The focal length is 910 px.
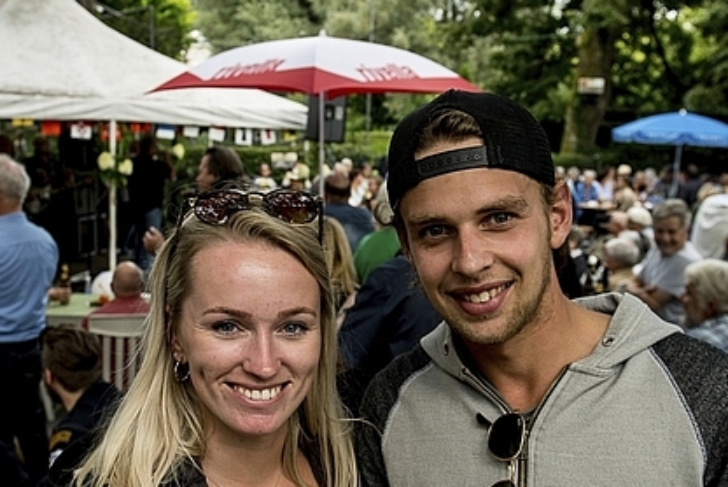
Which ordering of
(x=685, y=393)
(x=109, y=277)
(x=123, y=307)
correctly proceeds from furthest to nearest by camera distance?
(x=109, y=277), (x=123, y=307), (x=685, y=393)

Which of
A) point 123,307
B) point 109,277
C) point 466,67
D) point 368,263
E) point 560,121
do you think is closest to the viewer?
point 368,263

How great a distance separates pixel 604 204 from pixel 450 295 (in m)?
15.4

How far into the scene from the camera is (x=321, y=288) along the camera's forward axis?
188 cm

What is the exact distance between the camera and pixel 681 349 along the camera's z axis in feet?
5.33

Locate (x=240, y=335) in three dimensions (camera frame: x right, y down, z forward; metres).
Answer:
(-0.24, 0.17, 1.73)

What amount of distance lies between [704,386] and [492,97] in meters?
0.62

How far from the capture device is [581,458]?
1556 millimetres

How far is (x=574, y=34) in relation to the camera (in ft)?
84.6

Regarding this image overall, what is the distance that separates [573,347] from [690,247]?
5.28 m

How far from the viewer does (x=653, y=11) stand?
23872 millimetres

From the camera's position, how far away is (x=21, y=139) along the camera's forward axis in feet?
46.6

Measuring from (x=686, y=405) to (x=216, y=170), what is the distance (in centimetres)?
493

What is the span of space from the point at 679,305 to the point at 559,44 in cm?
2133

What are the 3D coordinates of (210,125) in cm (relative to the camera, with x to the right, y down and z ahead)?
(-159, -123, 934)

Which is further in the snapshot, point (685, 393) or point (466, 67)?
point (466, 67)

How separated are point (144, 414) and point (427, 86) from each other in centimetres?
477

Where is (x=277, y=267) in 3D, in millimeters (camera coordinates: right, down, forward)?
(-169, 45, 1764)

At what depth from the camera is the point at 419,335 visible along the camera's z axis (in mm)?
3571

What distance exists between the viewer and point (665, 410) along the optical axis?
1.55m

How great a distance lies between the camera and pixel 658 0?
23.3 m

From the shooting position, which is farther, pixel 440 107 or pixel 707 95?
pixel 707 95
